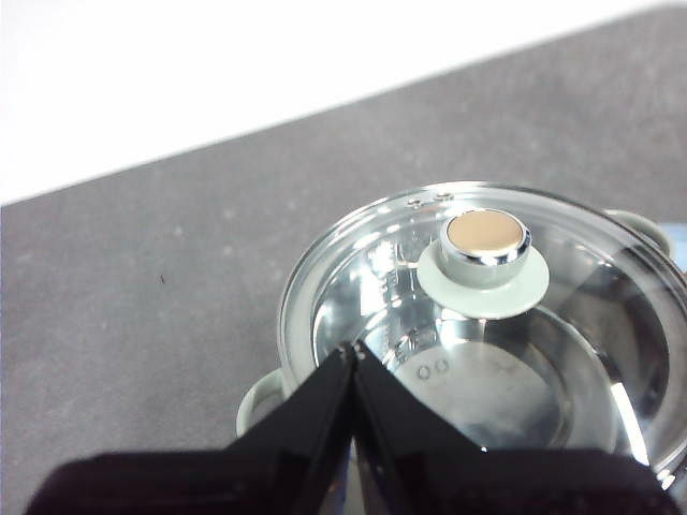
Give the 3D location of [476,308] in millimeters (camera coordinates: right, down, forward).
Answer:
(63, 26, 248)

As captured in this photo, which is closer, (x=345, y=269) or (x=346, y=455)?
(x=346, y=455)

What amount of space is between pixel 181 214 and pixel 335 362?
22.65 inches

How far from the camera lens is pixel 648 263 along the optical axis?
11.85 inches

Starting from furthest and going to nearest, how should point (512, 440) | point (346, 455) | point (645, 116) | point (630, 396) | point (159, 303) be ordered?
point (645, 116), point (159, 303), point (512, 440), point (630, 396), point (346, 455)

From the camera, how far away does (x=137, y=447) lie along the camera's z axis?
0.399 m

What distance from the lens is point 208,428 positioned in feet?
1.333

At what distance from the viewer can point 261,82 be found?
0.730 m

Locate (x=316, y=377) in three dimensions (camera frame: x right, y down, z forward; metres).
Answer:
(-0.008, 0.026, 0.106)

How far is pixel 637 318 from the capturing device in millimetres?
300

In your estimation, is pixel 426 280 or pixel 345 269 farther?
pixel 345 269

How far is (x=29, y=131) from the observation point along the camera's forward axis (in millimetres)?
652

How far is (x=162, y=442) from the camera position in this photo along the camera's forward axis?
401mm

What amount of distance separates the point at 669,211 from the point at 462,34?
1.463ft

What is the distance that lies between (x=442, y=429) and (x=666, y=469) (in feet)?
0.621

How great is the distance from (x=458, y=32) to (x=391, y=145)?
0.257m

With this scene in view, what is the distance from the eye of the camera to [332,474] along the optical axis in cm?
9.6

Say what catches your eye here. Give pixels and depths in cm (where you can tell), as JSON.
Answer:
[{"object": "knob", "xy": [485, 250], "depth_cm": 24.3}, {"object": "lid", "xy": [494, 343]}]
